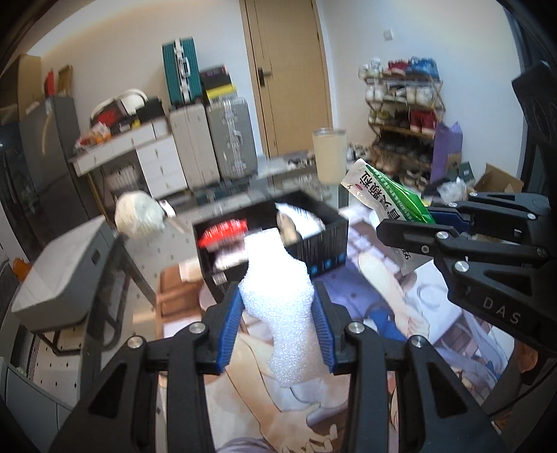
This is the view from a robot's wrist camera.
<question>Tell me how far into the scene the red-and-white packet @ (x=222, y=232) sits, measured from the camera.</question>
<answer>0.250m</answer>
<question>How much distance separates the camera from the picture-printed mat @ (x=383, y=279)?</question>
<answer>0.249m</answer>
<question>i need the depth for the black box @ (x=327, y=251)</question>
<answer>0.253m</answer>
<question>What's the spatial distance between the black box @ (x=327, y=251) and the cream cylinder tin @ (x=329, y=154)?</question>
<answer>0.284m</answer>
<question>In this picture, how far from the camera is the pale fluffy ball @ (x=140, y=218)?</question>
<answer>0.386m</answer>
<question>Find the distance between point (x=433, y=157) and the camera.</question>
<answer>1.087m</answer>
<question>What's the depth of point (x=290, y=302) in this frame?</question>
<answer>0.102m</answer>
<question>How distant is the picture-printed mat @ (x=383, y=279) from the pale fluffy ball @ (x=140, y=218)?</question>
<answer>0.459m</answer>
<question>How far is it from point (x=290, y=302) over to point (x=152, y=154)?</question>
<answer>1.800m</answer>
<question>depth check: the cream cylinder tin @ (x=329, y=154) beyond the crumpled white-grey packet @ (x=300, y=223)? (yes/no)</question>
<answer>Yes</answer>
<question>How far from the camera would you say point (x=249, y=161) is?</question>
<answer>1.759m</answer>
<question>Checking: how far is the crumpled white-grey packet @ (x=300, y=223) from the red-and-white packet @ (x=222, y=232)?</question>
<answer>0.091m</answer>
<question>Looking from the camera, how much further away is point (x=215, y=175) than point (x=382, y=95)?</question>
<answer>0.494m</answer>
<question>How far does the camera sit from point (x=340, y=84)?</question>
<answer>1.954m</answer>
